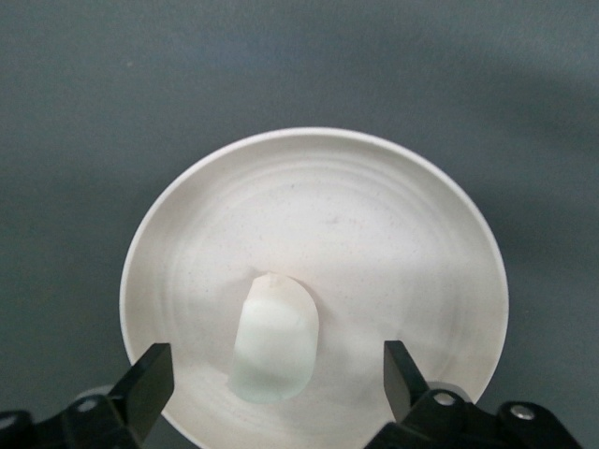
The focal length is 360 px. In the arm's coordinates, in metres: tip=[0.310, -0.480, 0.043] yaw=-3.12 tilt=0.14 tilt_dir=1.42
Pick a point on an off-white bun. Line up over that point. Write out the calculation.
Off-white bun: pixel (276, 341)
Going straight down, the gripper lands at: (283, 338)
Error right in the image: about -0.004 m
Error up in the image: about -0.002 m
Image right, in the arm's axes = (cos(yaw), sin(yaw)) = (cos(-3.12), sin(-3.12)) = (-1.000, -0.022)
Image up, in the arm's axes = (-sin(yaw), cos(yaw)) = (0.022, -1.000)
Move = error right * image right + error up * image up = -0.004 * (-1.000, -0.022) + (-0.002) * (0.022, -1.000) = (0.004, 0.002) m
New position = tip + move = (0.310, -0.480) + (0.004, 0.002) = (0.314, -0.478) m
Distance to move = sqrt(0.004^2 + 0.002^2) = 0.004 m
Lined up before moving (within 0.02 m)? 0.004 < 0.02, so yes
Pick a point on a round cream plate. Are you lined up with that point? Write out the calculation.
Round cream plate: pixel (328, 215)
Going straight down, the gripper lands at: (283, 338)
Error right in the image: about 0.023 m
Error up in the image: about 0.060 m
Image right, in the arm's axes = (cos(yaw), sin(yaw)) = (cos(-3.12), sin(-3.12)) = (-1.000, -0.022)
Image up, in the arm's axes = (-sin(yaw), cos(yaw)) = (0.022, -1.000)
Move = error right * image right + error up * image up = 0.023 * (-1.000, -0.022) + 0.060 * (0.022, -1.000) = (-0.022, -0.061) m
New position = tip + move = (0.310, -0.480) + (-0.022, -0.061) = (0.288, -0.541) m
Distance to move = sqrt((-0.022)^2 + (-0.061)^2) = 0.065 m
Lined up (within 0.02 m)? 0.065 >= 0.02, so no
